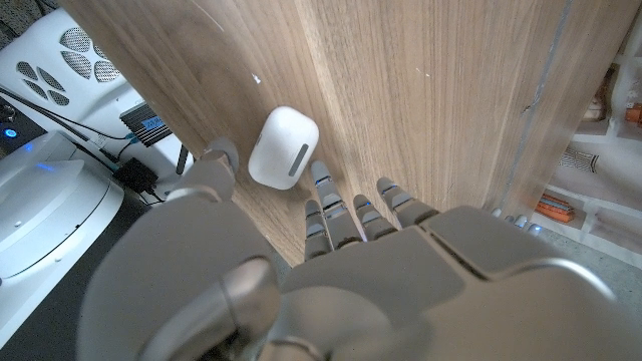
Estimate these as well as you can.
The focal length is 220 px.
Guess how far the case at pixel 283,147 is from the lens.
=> 17cm
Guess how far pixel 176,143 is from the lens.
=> 65cm
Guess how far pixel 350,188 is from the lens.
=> 25cm
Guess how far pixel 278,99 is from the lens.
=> 17cm
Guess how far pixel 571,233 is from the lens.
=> 73cm
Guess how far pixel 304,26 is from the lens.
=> 15cm
